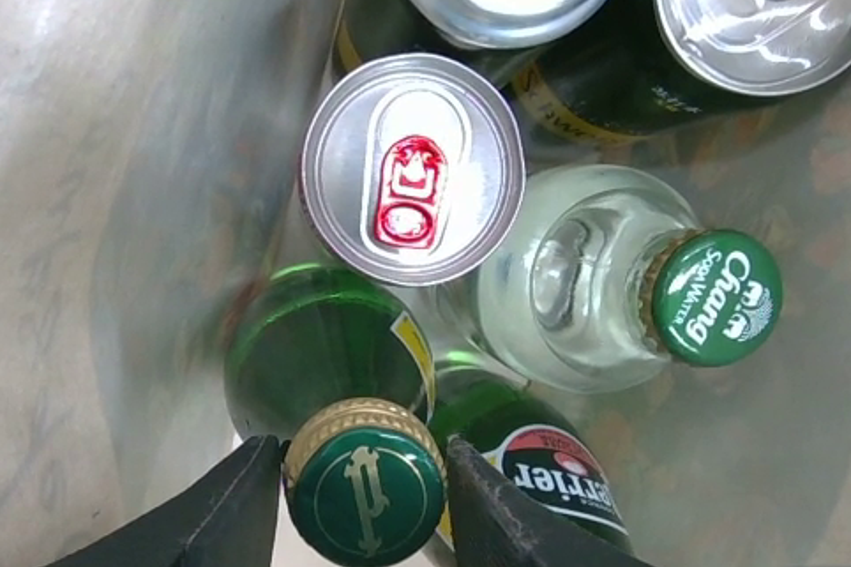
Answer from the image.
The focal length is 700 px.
If you listed the objects in the order a Hebrew reader scans a line, which comes first, the red-tab can @ 414,168 or the Perrier-labelled bottle @ 564,481?
Options: the Perrier-labelled bottle | the red-tab can
the Perrier-labelled bottle
Cropping away the half of the image without the Perrier-labelled bottle @ 564,481, which half would be kept, right or left?
Options: left | right
right
If the picture loses rows of pixels from its top, does the red-tab can @ 414,168 outlast the Perrier-labelled bottle @ 564,481?
Options: yes | no
no
If the photo were a map with north at the top, would the red-tab can @ 414,168 be north of the Perrier-labelled bottle @ 564,481?
Options: yes | no
yes
